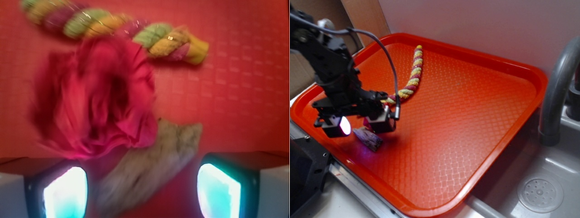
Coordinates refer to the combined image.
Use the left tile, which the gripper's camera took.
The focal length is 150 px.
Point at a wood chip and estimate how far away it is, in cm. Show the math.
Pixel: (145, 166)
Opposite edges: (131, 149), (164, 184)
Size in pixels = sqrt((164 - 131)**2 + (184 - 149)**2) = 48 px
Real size ~ 2.3 cm
Distance = focal length * real size / size in pixels = 150 * 2.3 / 48 = 7.2 cm
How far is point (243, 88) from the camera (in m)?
0.08
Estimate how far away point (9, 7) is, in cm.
8.3
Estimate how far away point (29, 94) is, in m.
0.08
